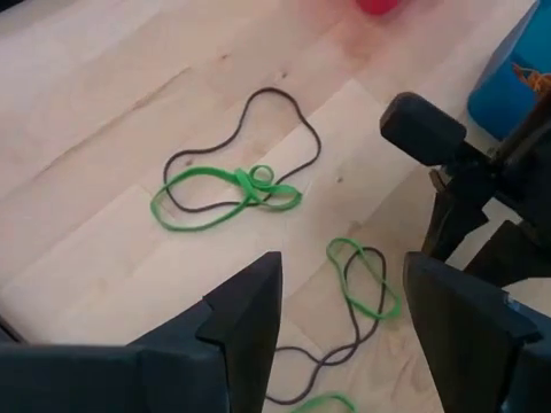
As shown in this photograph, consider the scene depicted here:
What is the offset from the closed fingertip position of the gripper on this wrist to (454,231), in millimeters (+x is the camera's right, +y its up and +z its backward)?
(85, 6, -102)

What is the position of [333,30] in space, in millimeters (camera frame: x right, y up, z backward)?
(53, 161, -337)

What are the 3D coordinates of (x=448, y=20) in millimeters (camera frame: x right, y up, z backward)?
(177, 191, -365)

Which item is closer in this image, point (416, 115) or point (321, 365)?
point (416, 115)

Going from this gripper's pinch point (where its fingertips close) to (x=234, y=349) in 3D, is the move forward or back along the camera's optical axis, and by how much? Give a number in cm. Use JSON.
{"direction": "back", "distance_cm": 4.5}

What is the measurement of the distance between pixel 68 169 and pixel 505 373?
0.282 metres

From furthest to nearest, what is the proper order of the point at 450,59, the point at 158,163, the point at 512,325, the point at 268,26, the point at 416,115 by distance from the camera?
1. the point at 450,59
2. the point at 268,26
3. the point at 158,163
4. the point at 416,115
5. the point at 512,325

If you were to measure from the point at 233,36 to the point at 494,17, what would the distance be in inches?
11.12

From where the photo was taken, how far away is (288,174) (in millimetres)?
291

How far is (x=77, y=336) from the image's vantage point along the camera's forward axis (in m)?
0.243

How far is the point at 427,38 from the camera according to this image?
0.354m

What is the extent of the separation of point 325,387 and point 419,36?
0.327 m

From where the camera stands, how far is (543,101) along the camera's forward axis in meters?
0.186

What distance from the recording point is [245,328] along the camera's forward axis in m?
0.068

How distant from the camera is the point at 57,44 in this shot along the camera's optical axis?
0.291 m

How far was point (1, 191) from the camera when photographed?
0.259 m

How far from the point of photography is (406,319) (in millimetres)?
277

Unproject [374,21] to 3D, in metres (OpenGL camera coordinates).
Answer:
(0.095, 0.178, -0.348)

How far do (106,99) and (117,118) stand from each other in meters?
0.018

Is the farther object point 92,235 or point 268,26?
point 268,26

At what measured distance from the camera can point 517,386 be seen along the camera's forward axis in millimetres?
55

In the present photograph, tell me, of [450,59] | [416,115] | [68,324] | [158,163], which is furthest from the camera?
[450,59]

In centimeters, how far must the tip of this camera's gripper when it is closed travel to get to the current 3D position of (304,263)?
17.0

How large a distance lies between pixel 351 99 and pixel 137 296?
0.755ft

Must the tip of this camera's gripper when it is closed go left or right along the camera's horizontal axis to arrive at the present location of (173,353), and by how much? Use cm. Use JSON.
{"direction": "left", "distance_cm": 3.2}

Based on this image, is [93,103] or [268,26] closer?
[93,103]

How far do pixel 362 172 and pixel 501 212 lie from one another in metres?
0.136
